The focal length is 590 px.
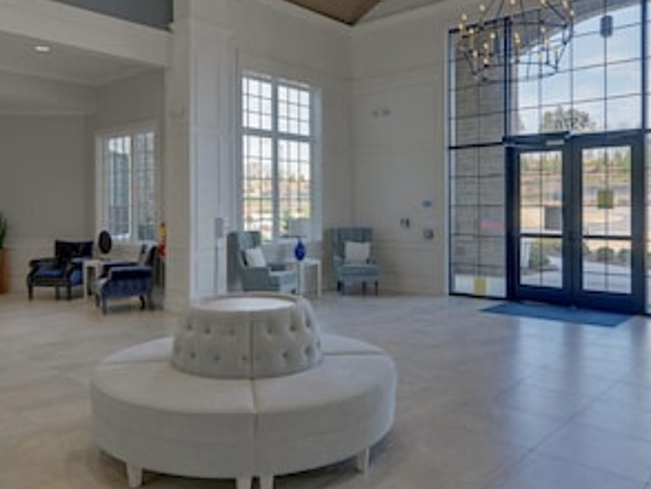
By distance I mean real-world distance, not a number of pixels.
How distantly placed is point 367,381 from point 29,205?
8684mm

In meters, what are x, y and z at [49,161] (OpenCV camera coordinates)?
(-4.74, -1.48, 10.01)

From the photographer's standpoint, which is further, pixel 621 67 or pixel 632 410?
pixel 621 67

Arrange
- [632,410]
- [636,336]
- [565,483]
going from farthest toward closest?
[636,336]
[632,410]
[565,483]

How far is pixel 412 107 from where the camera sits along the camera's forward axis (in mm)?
9381

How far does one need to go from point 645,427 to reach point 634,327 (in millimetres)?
3229

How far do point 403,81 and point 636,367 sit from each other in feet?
19.0

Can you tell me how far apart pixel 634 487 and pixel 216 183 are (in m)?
6.02

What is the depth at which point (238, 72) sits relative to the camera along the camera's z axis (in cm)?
829

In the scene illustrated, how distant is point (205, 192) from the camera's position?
7.77 metres

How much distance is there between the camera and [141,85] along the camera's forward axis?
8.58m

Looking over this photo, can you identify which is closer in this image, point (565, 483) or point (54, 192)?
point (565, 483)

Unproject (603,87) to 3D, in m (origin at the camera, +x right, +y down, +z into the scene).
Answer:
(3.67, -2.10, 7.60)

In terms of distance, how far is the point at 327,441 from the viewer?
10.2 feet

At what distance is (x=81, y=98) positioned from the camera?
9.38 meters

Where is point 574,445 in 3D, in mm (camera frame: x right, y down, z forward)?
(1480, 1171, 3658)

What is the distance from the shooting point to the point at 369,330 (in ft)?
22.6

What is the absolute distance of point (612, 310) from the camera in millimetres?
7749

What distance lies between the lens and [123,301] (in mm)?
8687

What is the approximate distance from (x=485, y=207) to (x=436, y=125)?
1482mm

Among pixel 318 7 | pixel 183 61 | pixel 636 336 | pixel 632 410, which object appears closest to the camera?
pixel 632 410

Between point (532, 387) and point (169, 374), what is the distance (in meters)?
2.84

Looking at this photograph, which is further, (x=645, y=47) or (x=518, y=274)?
(x=518, y=274)
